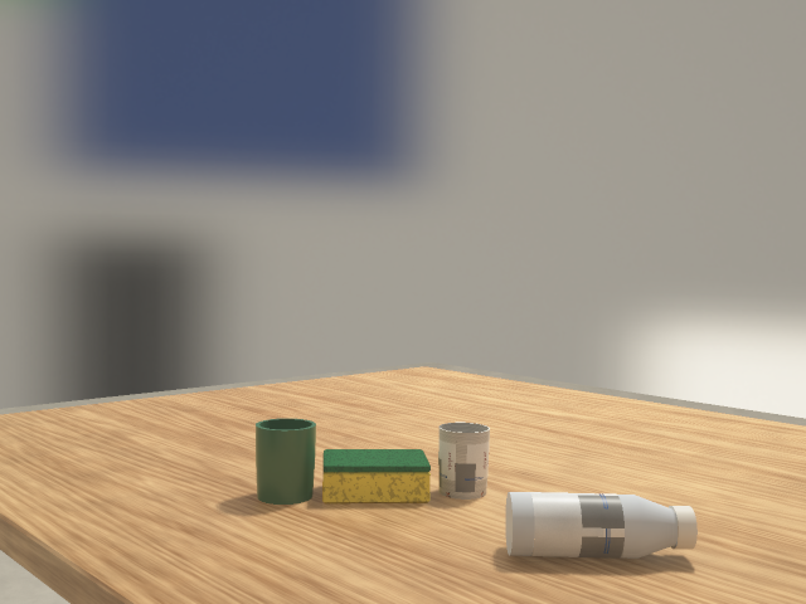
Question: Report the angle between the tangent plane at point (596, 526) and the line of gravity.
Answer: Roughly 16°.

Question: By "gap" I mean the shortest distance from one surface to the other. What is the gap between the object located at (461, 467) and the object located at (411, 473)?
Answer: Roughly 1 cm.

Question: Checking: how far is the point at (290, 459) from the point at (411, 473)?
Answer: Roughly 10 cm.

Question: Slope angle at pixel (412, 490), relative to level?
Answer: Roughly 90°.

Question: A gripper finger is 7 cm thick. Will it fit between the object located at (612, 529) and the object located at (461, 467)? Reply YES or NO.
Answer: YES.

